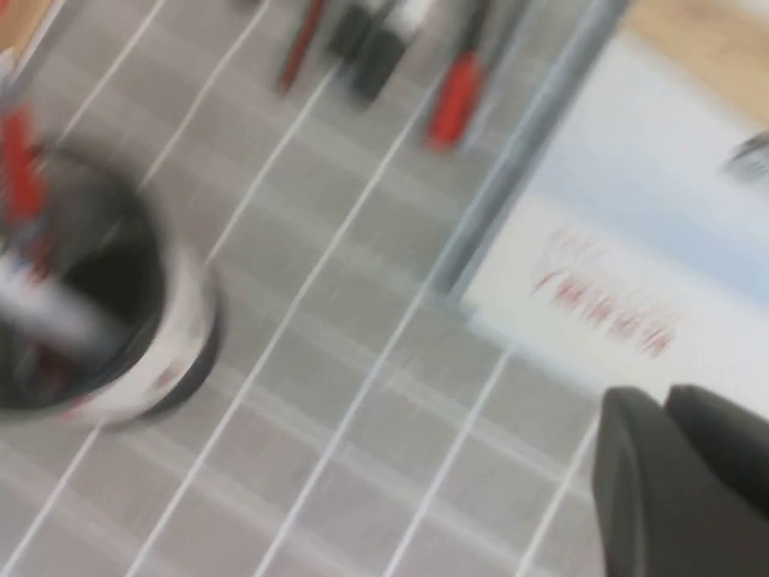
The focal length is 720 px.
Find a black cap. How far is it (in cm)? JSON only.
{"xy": [386, 48], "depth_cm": 35.1}
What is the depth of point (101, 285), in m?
0.293
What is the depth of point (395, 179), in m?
0.348
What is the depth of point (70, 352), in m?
0.271
